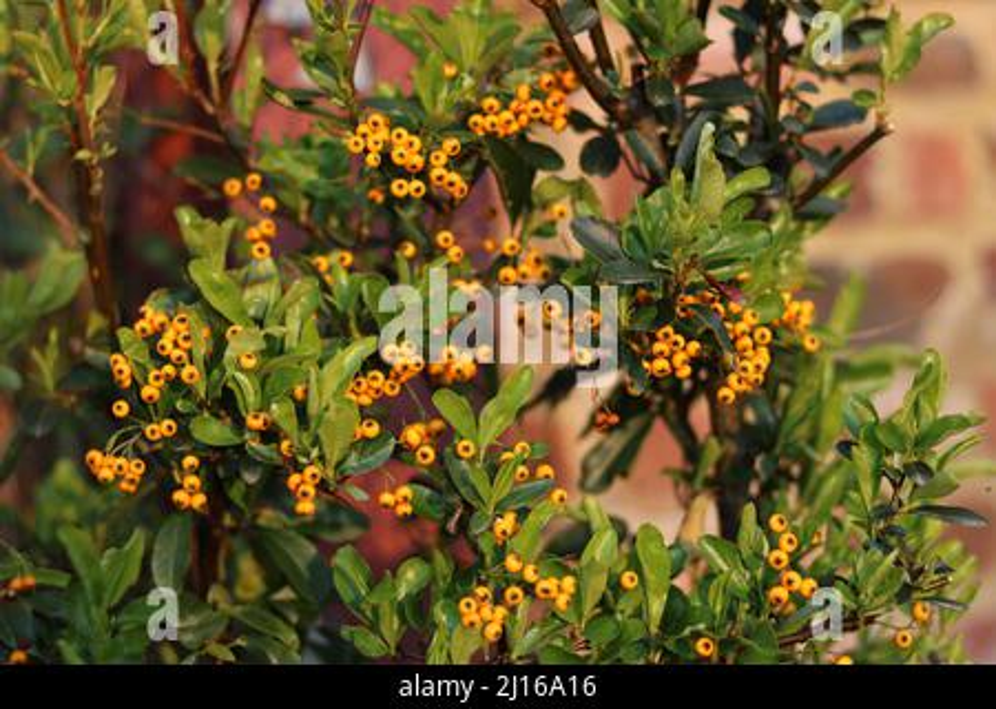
From this vantage point, how far off is the cluster of orange berries at (149, 393) in millimetres? Reply in plain English.
Answer: Approximately 1041 millimeters.
Sanity check: how long is the green leaf at (654, 572) really in millimetres? Reply in plain English.
Answer: 46 millimeters end to end.
open gripper how much for the green leaf at (654, 572) in millimetres? Reply in plain English.
Answer: Approximately 12 millimeters.
Can I get the width of the dark brown stem at (842, 165) in millimetres? Reply in plain English.
Answer: It's about 6 millimeters across.
Figure out the length of the cluster of orange berries at (149, 393). (Unit: millimetres) Reply in plain English.
Answer: It's about 78 millimeters long.
longest dimension the berry cluster at (406, 160)
(Unit: millimetres) Reply in plain English.
Answer: It's 57 millimeters long.
